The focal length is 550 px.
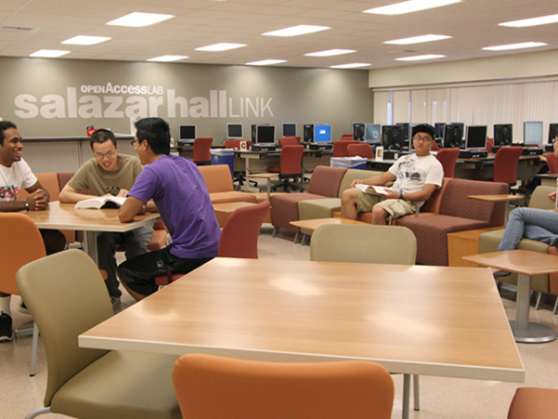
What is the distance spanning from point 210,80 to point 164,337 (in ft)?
43.2

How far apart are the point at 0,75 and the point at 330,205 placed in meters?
9.17

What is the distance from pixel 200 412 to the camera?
1110 millimetres

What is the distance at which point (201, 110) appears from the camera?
14.0m

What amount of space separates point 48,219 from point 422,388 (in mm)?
2210

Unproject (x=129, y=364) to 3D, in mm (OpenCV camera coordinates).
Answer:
(-502, 520, 1856)

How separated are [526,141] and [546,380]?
9122 millimetres

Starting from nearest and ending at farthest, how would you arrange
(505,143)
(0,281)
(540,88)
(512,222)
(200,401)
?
1. (200,401)
2. (0,281)
3. (512,222)
4. (505,143)
5. (540,88)

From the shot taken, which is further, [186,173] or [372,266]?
[186,173]

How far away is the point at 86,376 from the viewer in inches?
69.8

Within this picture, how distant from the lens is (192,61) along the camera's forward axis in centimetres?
1332

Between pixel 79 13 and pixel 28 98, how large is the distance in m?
5.46

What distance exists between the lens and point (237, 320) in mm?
1519

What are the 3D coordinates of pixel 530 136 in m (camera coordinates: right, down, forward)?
(4.93, -1.44, 10.79)

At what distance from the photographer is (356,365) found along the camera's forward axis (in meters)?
1.01

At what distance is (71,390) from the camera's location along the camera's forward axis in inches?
66.4

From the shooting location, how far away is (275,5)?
276 inches

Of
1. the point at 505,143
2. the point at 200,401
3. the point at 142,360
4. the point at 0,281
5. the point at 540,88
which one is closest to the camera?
the point at 200,401

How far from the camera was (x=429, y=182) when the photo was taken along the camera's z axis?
4.95m

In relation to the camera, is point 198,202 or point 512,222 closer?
point 198,202

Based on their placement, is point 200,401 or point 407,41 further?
point 407,41

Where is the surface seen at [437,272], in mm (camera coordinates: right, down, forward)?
(580, 231, 2015)

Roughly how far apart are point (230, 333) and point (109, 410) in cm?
49
